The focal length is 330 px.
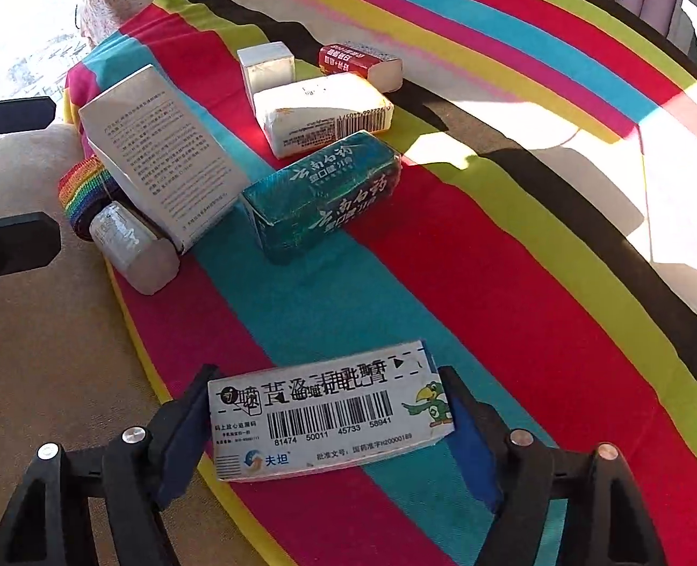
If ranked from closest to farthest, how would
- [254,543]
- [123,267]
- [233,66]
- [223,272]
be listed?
1. [254,543]
2. [123,267]
3. [223,272]
4. [233,66]

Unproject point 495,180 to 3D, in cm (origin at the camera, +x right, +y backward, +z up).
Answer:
(8.9, -18.0, 6.1)

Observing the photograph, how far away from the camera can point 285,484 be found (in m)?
0.100

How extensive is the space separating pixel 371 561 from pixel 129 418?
109 mm

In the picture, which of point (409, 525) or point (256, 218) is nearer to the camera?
point (409, 525)

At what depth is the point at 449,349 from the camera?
5.05 inches

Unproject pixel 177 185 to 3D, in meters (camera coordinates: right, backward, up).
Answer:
(-0.068, -0.116, 0.039)

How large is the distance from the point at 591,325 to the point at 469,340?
0.074m

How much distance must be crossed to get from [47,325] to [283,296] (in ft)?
0.416

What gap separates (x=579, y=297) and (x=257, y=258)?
0.164m

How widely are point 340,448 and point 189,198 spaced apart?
0.107 meters

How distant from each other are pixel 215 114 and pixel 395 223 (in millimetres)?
163

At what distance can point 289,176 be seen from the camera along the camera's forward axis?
12.9cm

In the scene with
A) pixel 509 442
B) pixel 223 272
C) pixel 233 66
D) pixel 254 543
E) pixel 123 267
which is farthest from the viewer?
pixel 233 66

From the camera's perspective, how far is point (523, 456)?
0.212 ft

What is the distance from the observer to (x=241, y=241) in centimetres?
15.1

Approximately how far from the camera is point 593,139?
213 millimetres

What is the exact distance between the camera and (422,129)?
20.3cm

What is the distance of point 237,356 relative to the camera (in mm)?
124

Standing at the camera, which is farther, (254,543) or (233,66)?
(233,66)

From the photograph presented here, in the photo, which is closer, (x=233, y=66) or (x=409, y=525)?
(x=409, y=525)

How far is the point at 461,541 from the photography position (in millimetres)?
90

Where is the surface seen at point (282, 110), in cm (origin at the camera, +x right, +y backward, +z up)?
(-3.6, -16.4, 9.6)
